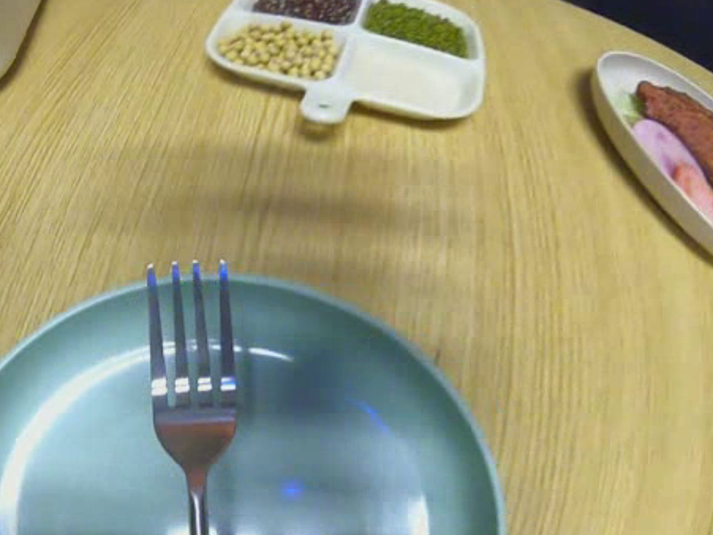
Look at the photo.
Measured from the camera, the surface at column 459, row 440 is 17.3 centimeters away.
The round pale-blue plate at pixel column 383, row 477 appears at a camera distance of 17.7 centimeters.
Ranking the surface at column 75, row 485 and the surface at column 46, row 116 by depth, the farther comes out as the surface at column 46, row 116.
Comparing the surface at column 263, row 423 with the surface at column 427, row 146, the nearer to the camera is the surface at column 263, row 423.
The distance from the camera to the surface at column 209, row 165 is 25.2 centimeters.
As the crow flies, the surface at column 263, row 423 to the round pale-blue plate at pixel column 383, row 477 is 5.1 centimeters.
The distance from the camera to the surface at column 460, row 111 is 28.0 centimeters.
